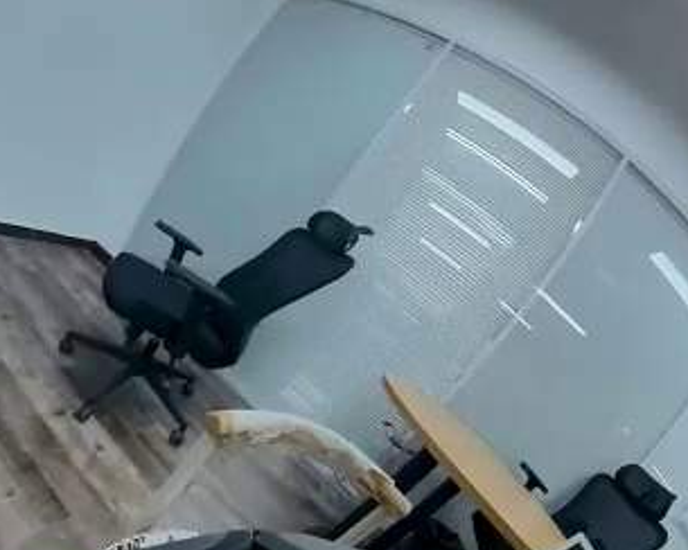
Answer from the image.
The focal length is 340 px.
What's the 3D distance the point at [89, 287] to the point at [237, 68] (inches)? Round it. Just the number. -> 67
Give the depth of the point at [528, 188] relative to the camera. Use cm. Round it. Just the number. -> 177
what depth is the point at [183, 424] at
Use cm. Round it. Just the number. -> 113
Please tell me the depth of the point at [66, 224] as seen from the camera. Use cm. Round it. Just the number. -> 173
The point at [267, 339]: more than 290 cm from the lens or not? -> no
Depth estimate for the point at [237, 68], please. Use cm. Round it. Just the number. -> 212
